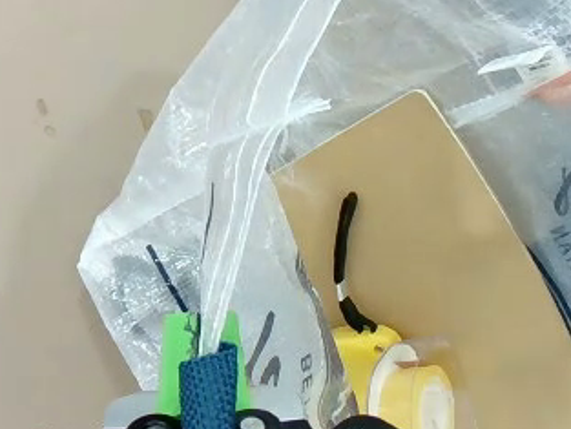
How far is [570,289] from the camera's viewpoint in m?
0.23

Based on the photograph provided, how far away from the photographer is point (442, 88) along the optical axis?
20.8cm

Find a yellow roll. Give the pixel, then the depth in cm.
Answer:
(402, 393), 23.3 cm

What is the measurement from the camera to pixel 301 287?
0.25 meters

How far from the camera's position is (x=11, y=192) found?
1.114ft

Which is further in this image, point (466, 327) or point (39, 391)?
point (39, 391)

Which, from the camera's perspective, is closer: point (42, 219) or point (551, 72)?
point (551, 72)

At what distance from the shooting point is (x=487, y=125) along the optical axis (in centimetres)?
21.0

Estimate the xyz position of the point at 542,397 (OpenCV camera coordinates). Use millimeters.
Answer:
(99, 70, 234)

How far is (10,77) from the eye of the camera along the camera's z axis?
1.139ft

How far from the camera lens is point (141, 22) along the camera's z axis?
376 mm

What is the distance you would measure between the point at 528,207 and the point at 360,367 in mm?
84

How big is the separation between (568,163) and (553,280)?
4.8 centimetres

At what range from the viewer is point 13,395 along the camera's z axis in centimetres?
32.5

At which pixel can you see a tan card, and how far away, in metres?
[455,261], 0.227 metres

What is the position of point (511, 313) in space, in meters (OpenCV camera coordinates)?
(0.082, 0.035, 0.227)

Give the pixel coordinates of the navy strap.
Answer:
(208,411)

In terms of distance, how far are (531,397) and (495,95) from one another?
11.6cm

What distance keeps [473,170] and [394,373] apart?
0.08 m
